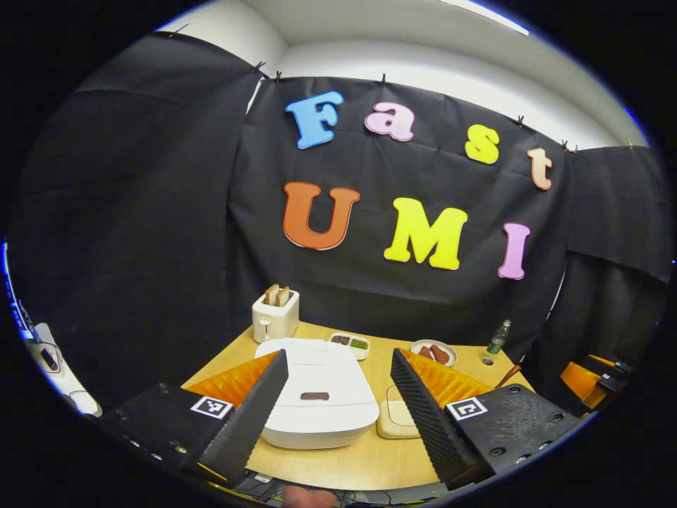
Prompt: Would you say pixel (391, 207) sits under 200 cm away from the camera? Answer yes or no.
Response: Yes

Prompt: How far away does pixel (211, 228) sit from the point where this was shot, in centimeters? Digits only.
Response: 81.9

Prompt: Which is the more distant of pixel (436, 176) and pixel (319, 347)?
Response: pixel (436, 176)

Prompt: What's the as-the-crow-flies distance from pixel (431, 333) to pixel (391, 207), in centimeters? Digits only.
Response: 65.9

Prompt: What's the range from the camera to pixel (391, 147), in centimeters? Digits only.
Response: 82.1

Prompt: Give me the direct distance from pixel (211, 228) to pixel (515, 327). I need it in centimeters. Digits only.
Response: 146.0

